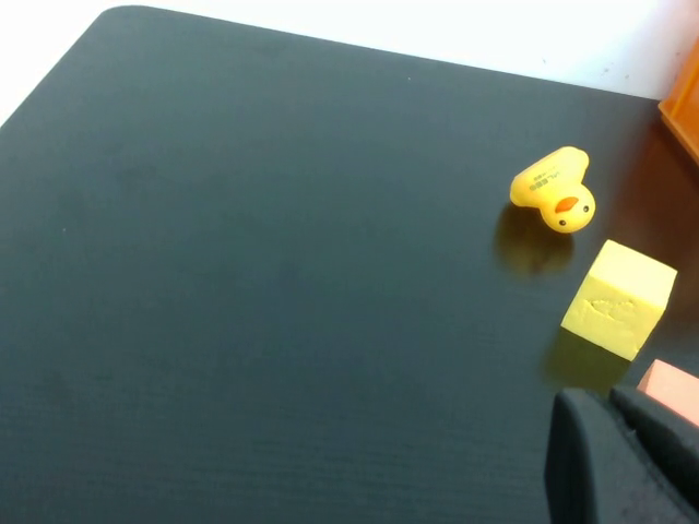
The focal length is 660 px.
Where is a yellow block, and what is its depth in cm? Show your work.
Position in the image: (619, 302)
Opposite edges: (598, 344), (643, 256)
Span in pixels = sqrt((643 - 598)^2 + (344 - 256)^2) = 99 px
True span: about 4.9 cm
Depth = focal length * true span / span in pixels = 660 * 4.9 / 99 = 32.7 cm
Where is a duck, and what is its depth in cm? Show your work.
Position in the image: (549, 186)
Opposite edges: (539, 160), (580, 228)
Span in pixels = sqrt((580 - 539)^2 + (228 - 160)^2) = 79 px
True span: about 4.9 cm
Depth = focal length * true span / span in pixels = 660 * 4.9 / 79 = 40.9 cm
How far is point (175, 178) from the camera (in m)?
0.376
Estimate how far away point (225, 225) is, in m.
0.351
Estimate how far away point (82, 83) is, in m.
0.438
